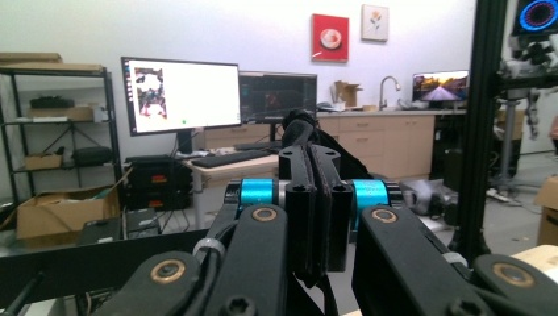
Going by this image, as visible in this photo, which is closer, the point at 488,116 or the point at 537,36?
the point at 537,36

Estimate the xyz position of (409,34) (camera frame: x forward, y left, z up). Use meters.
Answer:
(3.519, -1.639, 1.516)

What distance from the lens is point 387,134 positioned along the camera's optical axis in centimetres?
306.6

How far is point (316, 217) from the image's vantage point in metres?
0.081

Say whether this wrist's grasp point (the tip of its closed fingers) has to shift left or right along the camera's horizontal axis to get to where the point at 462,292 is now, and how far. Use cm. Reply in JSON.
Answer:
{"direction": "right", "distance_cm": 2.0}

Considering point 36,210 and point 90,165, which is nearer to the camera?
point 36,210

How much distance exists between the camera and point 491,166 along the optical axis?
3148 millimetres

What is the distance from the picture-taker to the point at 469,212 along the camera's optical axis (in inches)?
49.22

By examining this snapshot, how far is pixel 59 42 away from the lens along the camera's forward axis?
7.601 feet

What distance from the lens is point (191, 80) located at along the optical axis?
4.811 ft

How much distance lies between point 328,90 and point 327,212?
332.1cm

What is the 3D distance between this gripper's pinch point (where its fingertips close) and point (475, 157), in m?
1.374

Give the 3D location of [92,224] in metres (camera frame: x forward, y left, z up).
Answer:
(1.370, 0.897, -0.328)

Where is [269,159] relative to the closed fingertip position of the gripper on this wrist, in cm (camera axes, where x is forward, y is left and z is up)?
(130.5, 5.5, -0.9)

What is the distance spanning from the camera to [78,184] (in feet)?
8.212

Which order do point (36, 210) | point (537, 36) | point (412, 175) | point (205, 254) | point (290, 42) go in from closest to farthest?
point (205, 254)
point (537, 36)
point (36, 210)
point (290, 42)
point (412, 175)

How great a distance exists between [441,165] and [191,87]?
10.393 feet

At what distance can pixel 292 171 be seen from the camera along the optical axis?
0.090 m

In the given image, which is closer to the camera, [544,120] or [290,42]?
[290,42]

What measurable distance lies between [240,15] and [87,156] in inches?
74.27

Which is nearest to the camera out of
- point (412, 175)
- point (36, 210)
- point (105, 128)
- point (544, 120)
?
point (36, 210)

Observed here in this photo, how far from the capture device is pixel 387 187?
8.6cm

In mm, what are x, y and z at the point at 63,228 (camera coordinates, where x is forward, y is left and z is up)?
(1876, 1422, -475)

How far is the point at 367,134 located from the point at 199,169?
2.153m

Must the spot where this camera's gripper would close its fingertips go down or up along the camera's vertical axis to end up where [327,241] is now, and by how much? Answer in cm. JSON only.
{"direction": "down", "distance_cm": 1.7}

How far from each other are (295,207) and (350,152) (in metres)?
2.921

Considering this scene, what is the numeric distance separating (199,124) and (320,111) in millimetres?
1670
